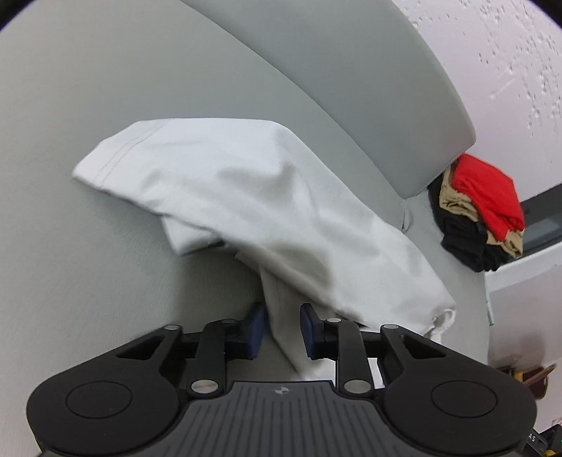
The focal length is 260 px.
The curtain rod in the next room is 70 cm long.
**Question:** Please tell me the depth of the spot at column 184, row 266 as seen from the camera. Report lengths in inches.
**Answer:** 4.8 inches or so.

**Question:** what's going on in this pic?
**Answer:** A black two-jaw gripper is right by a crumpled white cloth on a grey sofa-like surface, with some coloured fabric off in the background.

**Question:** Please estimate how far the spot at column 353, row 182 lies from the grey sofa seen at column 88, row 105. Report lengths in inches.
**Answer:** Roughly 10.9 inches in a straight line.

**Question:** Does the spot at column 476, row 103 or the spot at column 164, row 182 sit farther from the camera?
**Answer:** I'd go with the spot at column 476, row 103.

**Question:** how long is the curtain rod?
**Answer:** The curtain rod is 70 cm long.

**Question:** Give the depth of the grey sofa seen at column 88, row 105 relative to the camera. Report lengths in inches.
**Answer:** About 4.0 inches from the camera.

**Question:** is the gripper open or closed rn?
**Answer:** At least partly open

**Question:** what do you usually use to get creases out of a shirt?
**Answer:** An iron

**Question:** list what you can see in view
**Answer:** A black gripper, a white cloth, a grey sofa-like surface, and some red, tan and black fabric.

